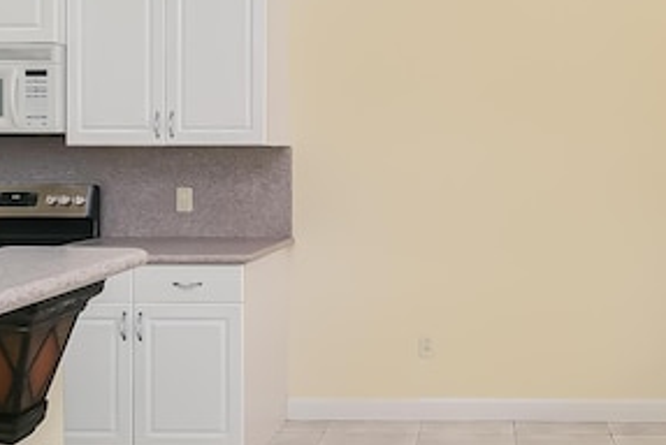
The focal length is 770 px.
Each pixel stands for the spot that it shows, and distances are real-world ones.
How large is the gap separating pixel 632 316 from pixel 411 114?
1.52 meters

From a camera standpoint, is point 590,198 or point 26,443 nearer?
point 26,443

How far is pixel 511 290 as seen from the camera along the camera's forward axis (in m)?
3.86

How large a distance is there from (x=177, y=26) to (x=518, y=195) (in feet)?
5.84

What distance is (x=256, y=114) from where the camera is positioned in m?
3.61

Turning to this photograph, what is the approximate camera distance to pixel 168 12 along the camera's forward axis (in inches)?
141

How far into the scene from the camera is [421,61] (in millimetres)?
3841

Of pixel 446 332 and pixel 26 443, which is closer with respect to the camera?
pixel 26 443

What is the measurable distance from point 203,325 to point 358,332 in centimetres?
88

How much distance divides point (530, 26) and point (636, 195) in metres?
1.01

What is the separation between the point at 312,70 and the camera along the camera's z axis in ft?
13.0

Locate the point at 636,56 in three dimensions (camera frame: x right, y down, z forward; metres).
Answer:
(1.51, -0.83, 3.61)

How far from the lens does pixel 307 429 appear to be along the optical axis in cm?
396

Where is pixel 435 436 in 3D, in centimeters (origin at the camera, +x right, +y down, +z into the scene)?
(50, 102, 375)

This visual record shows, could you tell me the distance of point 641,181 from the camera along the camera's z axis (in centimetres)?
367

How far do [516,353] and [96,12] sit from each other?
8.32 ft

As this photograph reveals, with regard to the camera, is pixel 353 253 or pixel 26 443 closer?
pixel 26 443

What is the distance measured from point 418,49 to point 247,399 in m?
1.82

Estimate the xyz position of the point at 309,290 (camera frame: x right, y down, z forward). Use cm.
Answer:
(-9, 34, 406)

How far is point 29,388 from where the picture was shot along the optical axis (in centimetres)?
181

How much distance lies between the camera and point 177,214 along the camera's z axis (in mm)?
4059
